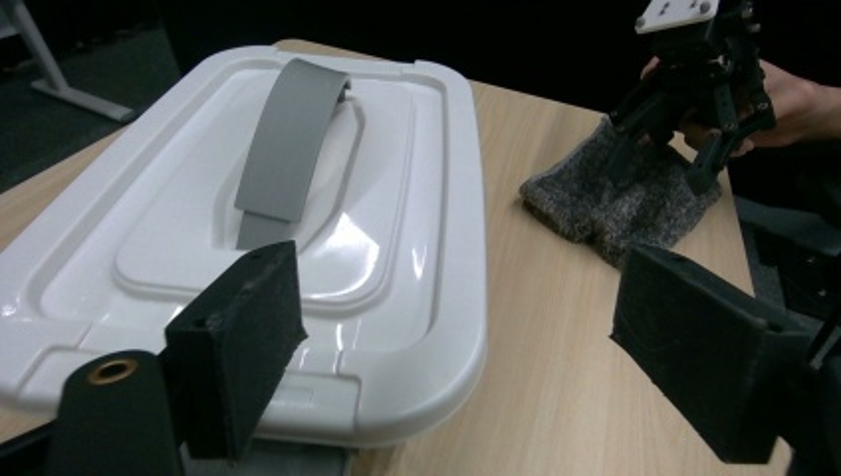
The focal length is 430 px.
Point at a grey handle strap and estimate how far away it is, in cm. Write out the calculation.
Pixel: (288, 139)
Edge pixels: (251, 145), (314, 169)
Size in the image = sqrt((314 - 251)^2 + (169 - 145)^2) = 67 px
Real size ≈ 2.5 cm
Depth = focal length * real size / size in the image = 430 * 2.5 / 67 = 16.0 cm
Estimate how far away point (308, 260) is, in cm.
15.8
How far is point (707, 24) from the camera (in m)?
0.29
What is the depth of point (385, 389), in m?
0.12
